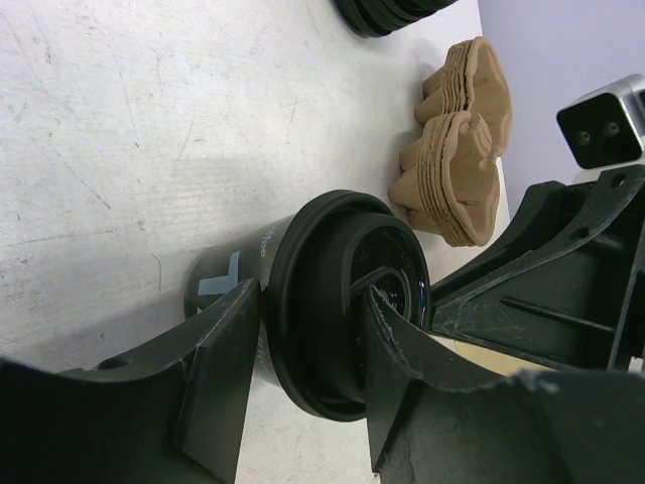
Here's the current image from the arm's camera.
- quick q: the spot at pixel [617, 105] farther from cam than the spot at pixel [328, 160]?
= no
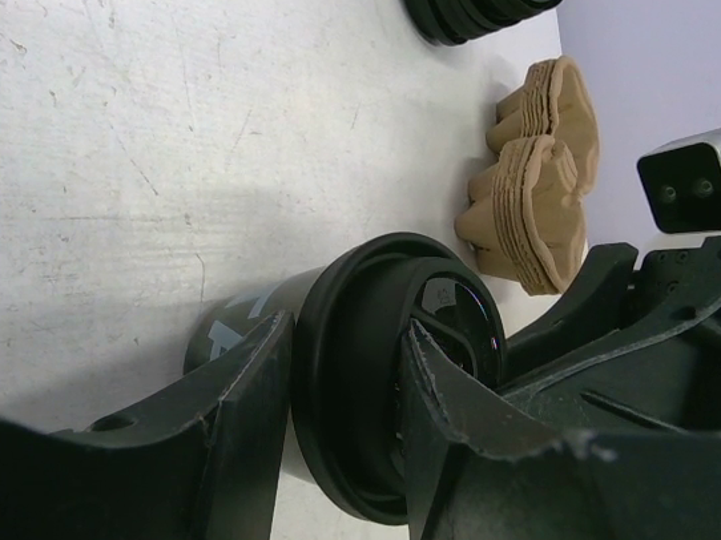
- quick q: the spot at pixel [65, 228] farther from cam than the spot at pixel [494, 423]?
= yes
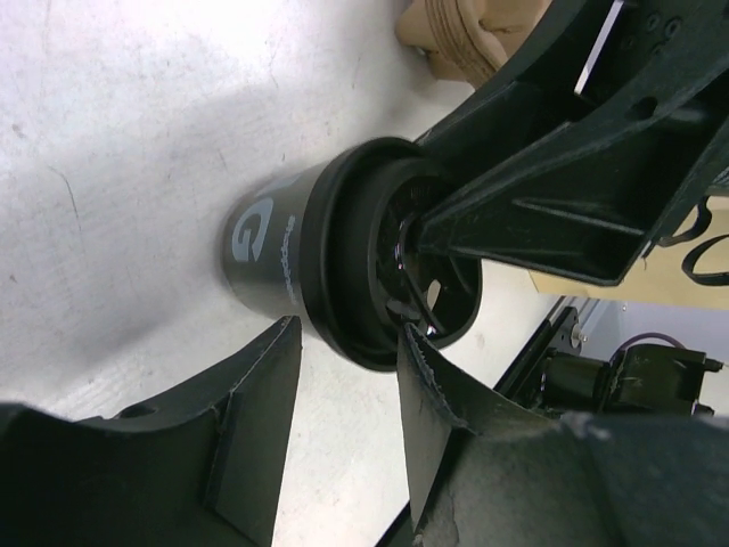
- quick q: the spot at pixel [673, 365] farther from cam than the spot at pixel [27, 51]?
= yes
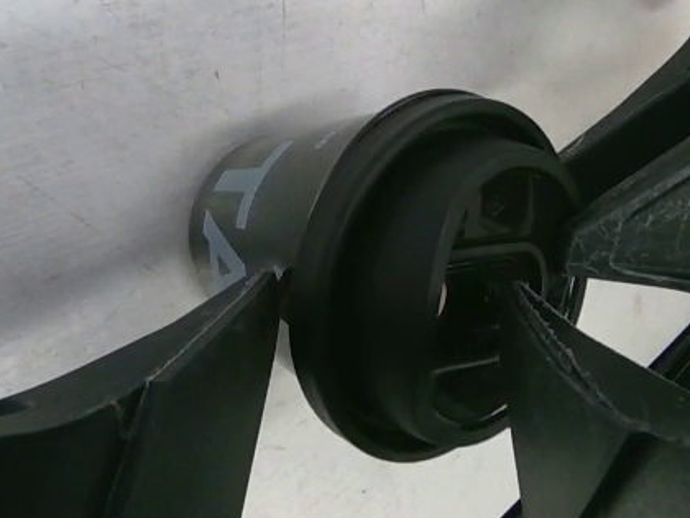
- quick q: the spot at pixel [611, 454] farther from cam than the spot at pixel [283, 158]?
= no
